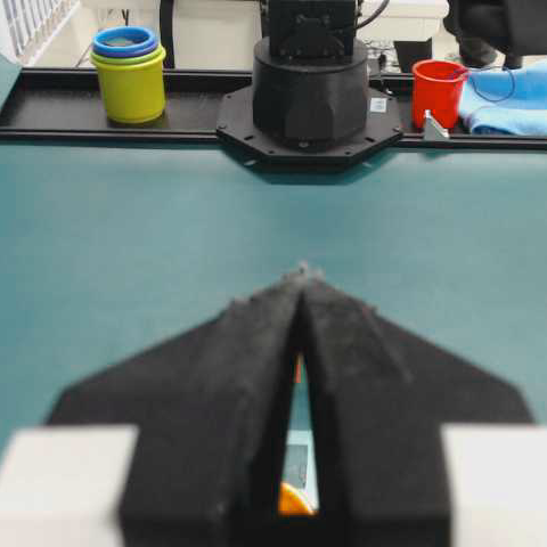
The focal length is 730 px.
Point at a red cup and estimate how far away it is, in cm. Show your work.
Location: (439, 92)
Edges: (412, 92), (460, 97)
Size in the image = sqrt((460 - 412)**2 + (97 - 92)**2) = 48 px
Real size ~ 5.5 cm
Distance from the camera = focal length * real size / size in the image = 730 * 5.5 / 48 = 83.6 cm
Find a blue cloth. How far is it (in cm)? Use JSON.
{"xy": [524, 96], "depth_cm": 88.7}
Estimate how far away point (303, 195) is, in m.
0.753
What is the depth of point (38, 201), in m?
0.733
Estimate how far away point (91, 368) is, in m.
0.520
